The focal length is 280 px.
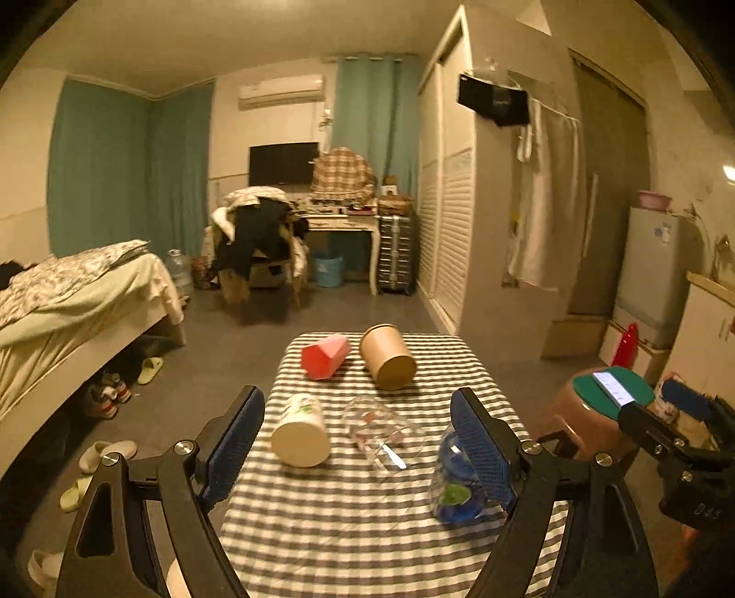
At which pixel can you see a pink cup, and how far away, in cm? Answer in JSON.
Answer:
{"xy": [324, 355], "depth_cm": 46.4}

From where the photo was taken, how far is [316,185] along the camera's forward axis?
2454 millimetres

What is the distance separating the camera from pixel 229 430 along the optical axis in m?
0.08

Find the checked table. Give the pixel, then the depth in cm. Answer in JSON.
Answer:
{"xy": [349, 533], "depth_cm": 22.2}

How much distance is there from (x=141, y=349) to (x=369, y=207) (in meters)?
2.10

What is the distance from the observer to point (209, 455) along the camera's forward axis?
7.1 centimetres

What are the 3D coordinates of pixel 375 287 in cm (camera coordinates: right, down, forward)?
(16.4, -24.8, 252.8)

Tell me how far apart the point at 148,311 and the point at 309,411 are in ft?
4.52

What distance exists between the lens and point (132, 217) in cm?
243.7

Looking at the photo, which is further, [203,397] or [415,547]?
[203,397]

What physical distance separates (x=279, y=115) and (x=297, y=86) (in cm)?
38.1

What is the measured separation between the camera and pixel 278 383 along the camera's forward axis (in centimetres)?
46.9

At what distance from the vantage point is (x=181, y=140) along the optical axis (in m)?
2.40

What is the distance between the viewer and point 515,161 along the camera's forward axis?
1.08 m

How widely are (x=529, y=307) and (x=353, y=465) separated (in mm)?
1423

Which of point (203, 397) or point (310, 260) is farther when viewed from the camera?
point (310, 260)

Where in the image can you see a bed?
(69,303)

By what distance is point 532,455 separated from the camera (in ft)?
0.23

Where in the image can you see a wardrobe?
[464,216]

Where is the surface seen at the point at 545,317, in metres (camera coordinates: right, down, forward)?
(1.080, 0.012, 1.371)

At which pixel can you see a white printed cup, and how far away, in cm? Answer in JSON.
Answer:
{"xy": [301, 430], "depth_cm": 29.2}

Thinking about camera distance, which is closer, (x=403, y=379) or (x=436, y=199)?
(x=403, y=379)

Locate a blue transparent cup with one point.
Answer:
(452,483)
